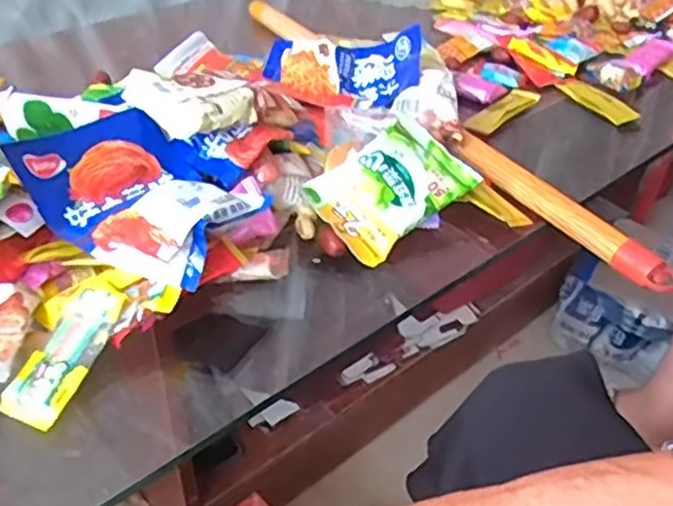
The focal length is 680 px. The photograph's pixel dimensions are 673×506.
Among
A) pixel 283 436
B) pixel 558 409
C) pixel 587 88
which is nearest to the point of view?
pixel 558 409

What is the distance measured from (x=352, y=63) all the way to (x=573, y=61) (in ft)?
0.912

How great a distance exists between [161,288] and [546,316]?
84.2cm

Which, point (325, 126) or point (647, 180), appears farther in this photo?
point (647, 180)

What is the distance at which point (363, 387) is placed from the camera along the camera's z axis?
0.893 metres

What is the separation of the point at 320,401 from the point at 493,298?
0.332 m

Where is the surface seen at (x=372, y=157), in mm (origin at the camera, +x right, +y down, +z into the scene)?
(29, -77, 549)

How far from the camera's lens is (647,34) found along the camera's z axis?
2.913 ft

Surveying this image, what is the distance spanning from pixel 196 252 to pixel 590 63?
561 millimetres

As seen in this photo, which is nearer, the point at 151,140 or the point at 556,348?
the point at 151,140

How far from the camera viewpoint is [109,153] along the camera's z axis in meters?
0.505

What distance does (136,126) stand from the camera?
20.62 inches

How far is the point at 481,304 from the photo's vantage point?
3.356 ft

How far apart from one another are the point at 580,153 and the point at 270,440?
728 millimetres

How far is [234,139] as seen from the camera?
53.3cm

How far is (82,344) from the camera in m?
0.423

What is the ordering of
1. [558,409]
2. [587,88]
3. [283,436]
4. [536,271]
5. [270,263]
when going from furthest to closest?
1. [536,271]
2. [283,436]
3. [587,88]
4. [270,263]
5. [558,409]

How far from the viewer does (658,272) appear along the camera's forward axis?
0.502 metres

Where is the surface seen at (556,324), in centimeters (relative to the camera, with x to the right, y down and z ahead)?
(36.0, 11.7, 111.6)

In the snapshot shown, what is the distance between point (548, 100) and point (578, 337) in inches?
17.87

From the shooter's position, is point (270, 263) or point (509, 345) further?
point (509, 345)

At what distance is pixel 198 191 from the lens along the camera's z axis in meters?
0.459

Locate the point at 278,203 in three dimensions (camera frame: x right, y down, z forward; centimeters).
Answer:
(-4.7, -4.0, 55.1)
